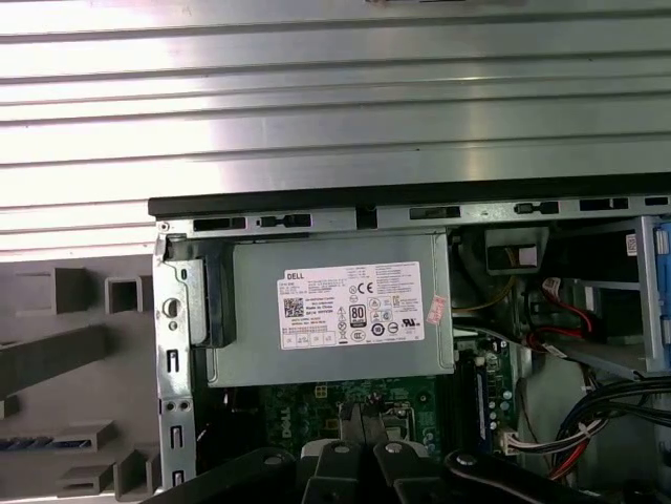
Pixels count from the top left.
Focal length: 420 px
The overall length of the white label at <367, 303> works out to 76mm.
